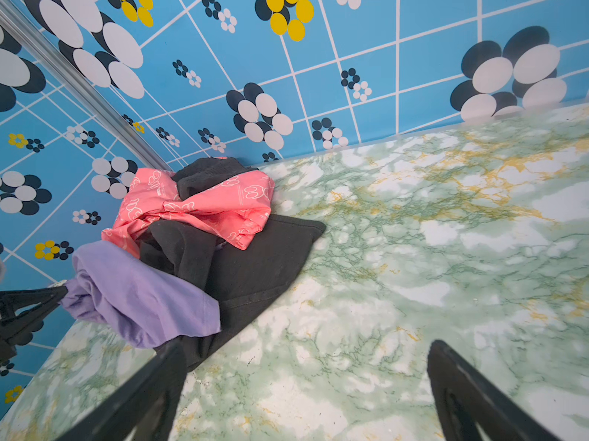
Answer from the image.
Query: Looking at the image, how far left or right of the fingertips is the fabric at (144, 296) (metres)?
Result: Left: 0.232 metres.
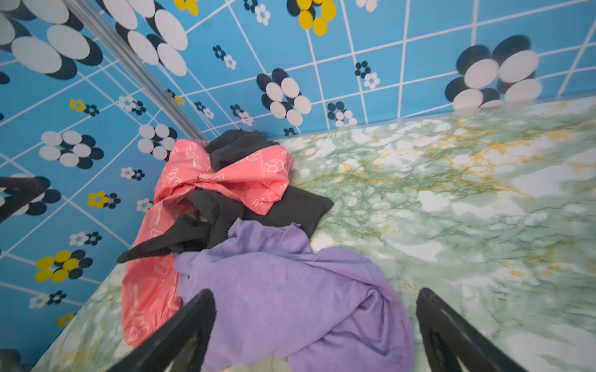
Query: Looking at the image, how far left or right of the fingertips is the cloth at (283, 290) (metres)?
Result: Left: 0.042 metres.
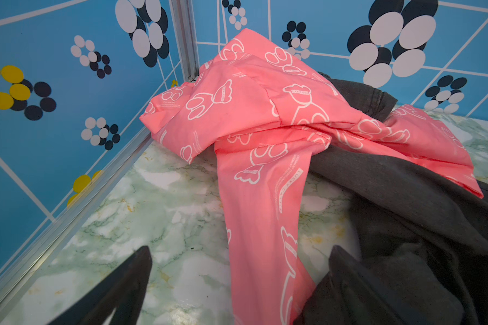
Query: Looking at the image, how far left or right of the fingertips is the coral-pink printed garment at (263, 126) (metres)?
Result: Right: 0.032 metres.
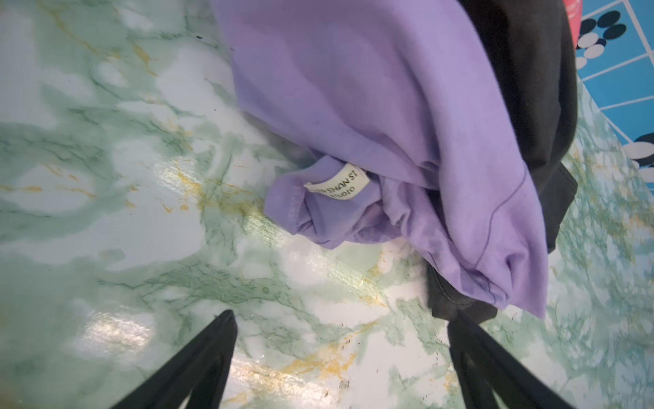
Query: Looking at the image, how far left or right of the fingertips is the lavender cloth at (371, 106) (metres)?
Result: Right: 0.017 metres.
